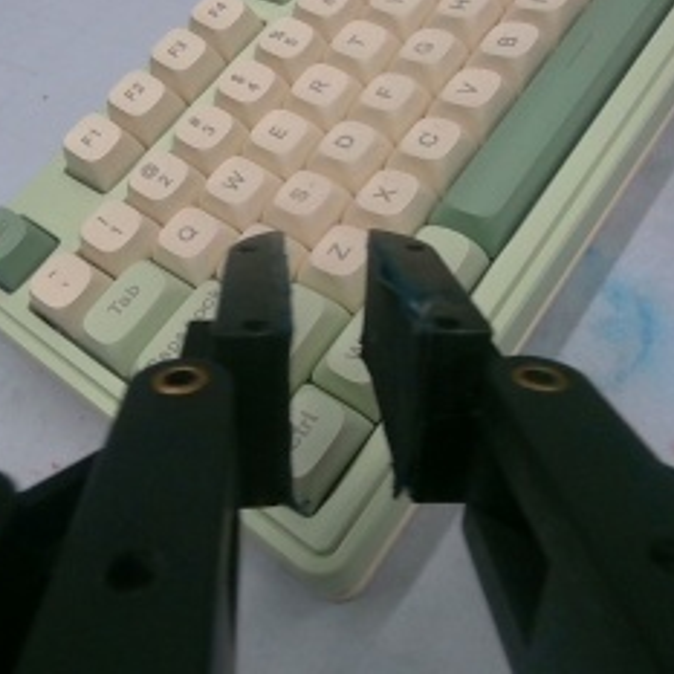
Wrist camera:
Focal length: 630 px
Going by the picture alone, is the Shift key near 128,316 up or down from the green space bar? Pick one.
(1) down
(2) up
(1)
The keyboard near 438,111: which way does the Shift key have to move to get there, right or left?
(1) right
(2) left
(1)
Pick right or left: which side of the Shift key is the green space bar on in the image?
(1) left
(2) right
(2)
